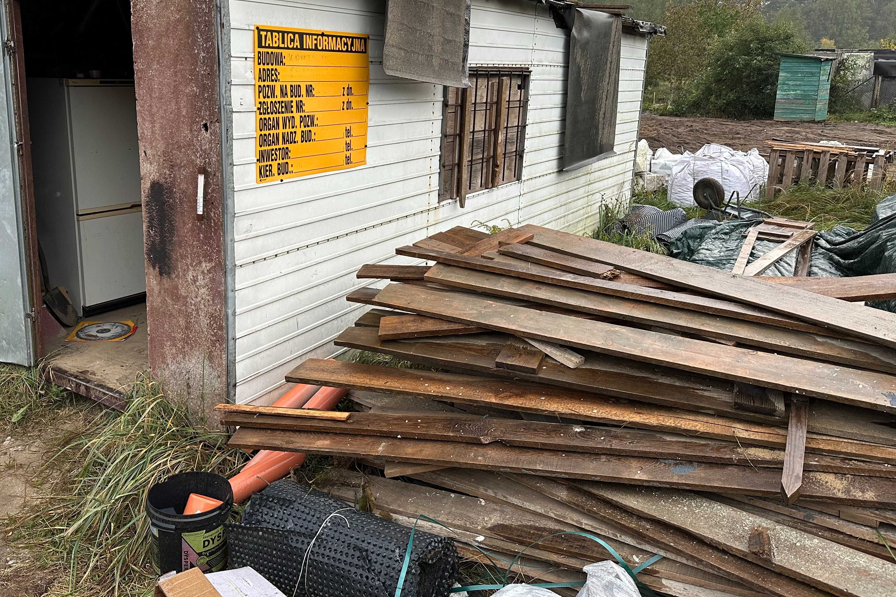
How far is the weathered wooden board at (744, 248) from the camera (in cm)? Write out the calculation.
Edge pixels: (754, 227), (737, 273)
Physical size ≈ 38.8 cm
Size in the image = sqrt((754 - 737)^2 + (273 - 227)^2) = 49 px
Focal length ≈ 700 px
Distance = focal length * physical size / size in the image = 700 * 38.8 / 49 = 554.3 cm
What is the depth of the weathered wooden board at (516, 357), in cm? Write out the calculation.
Edge pixels: (500, 351), (541, 360)
Physical size ≈ 21.2 cm
Size in the image = sqrt((541 - 500)^2 + (360 - 351)^2) = 42 px
Distance = focal length * physical size / size in the image = 700 * 21.2 / 42 = 353.3 cm
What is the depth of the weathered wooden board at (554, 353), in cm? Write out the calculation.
Edge pixels: (526, 337), (581, 364)
Physical size ≈ 30.3 cm
Size in the image = sqrt((581 - 526)^2 + (364 - 337)^2) = 61 px
Distance = focal length * physical size / size in the image = 700 * 30.3 / 61 = 347.7 cm
